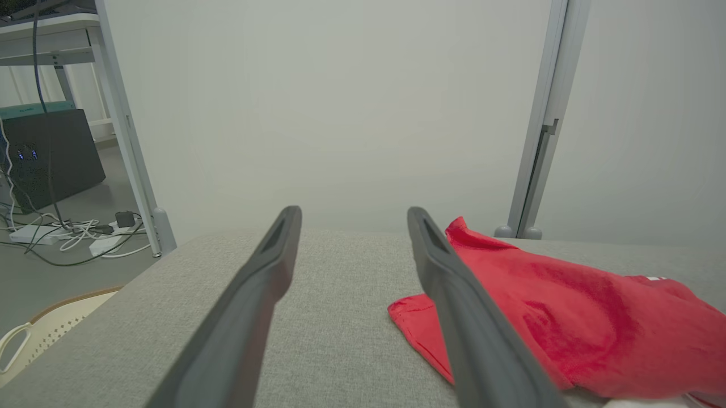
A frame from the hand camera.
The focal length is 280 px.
I want to know how far the spot at pixel (112, 170) is from the camera. In cm, please. Roughly is fine. 181 cm.
I want to know how far the spot at pixel (219, 224) is from the camera. In cm, please. Roughly is fine. 83 cm.
I want to know how far the spot at pixel (219, 236) is from the camera. In cm, please. Roughly is fine. 45 cm.
I want to know how far the spot at pixel (434, 68) is from the camera. In cm, please. Roughly is fine. 58 cm.
I want to know how far the spot at pixel (267, 274) is from the camera. In cm, please. Roughly is fine. 7 cm.
I want to know how far the spot at pixel (557, 45) is from the camera. In cm, please. Roughly is fine. 54 cm.
Let me know the depth of the spot at pixel (321, 127). In cm, please. Roughly is fine. 67 cm.
